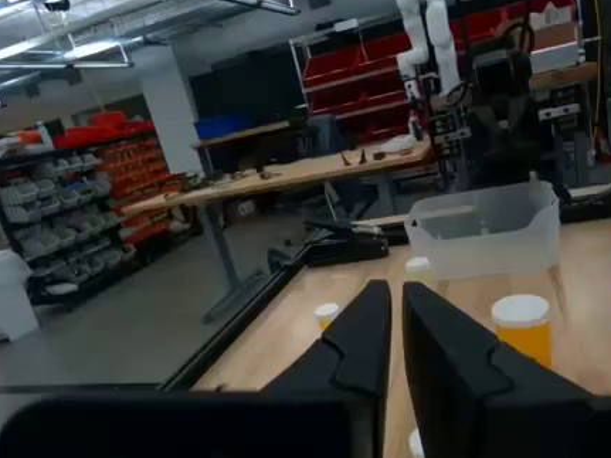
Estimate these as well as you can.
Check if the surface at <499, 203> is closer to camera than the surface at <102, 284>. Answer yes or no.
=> Yes
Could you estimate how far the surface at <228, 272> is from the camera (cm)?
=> ~316 centimetres
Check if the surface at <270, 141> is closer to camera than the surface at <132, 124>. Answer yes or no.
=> Yes
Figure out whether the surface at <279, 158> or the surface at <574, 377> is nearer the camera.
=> The surface at <574, 377>
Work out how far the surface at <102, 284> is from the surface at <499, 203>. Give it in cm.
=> ~421 centimetres
